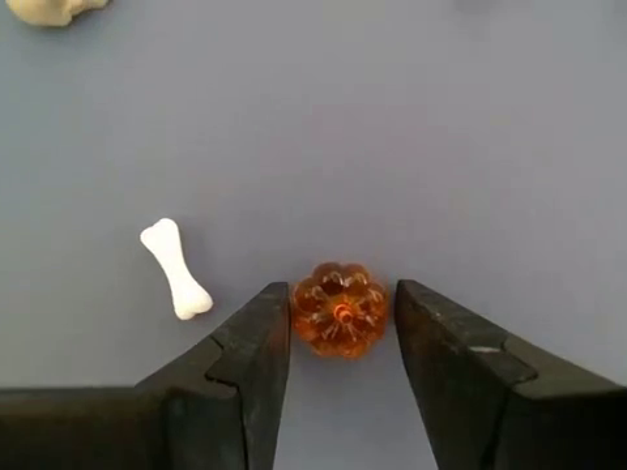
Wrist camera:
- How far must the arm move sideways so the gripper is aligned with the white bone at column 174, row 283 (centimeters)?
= left: 4.1
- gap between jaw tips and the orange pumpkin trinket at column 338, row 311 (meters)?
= 0.009
